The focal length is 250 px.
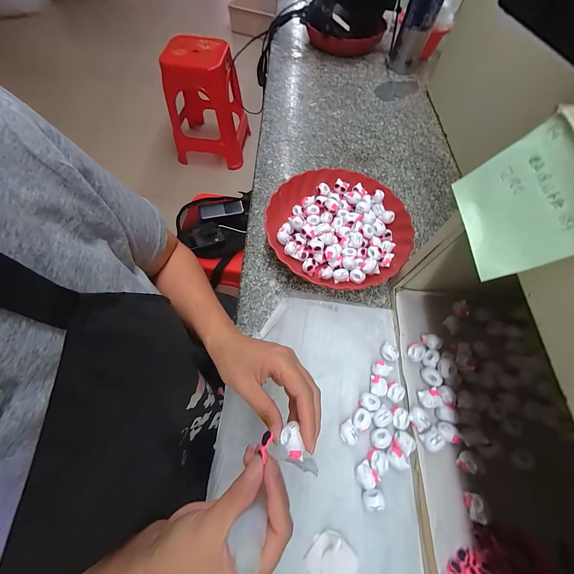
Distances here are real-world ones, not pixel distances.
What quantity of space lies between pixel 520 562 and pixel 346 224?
1.500ft

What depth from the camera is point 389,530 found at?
28.0 centimetres

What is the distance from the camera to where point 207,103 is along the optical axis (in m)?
1.748

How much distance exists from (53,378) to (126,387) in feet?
0.145

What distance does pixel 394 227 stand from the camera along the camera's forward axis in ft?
1.447

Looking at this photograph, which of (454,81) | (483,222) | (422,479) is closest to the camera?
(483,222)

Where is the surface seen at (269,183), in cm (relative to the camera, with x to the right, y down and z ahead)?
(-3.6, -21.4, 51.2)

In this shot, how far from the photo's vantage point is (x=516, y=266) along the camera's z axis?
0.171 m

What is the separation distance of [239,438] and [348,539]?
162mm

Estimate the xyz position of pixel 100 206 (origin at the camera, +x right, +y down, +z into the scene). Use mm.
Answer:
(-143, -62, 190)

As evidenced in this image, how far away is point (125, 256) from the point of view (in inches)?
8.80

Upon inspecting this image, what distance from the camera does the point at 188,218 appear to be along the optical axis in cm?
72.1

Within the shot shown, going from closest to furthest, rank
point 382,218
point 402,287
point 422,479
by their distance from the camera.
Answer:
1. point 422,479
2. point 402,287
3. point 382,218

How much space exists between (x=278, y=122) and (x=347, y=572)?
78.6 centimetres

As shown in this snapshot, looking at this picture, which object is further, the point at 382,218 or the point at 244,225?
the point at 244,225

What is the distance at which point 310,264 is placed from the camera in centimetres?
40.5

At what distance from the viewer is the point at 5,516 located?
139mm

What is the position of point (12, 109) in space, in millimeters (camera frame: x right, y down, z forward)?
(-163, -105, 147)

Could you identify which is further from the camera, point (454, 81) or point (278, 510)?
point (454, 81)

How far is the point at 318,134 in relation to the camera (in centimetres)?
59.2

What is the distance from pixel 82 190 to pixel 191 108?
208.1 cm

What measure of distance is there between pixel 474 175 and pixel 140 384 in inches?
12.83

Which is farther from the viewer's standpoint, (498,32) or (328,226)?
(498,32)
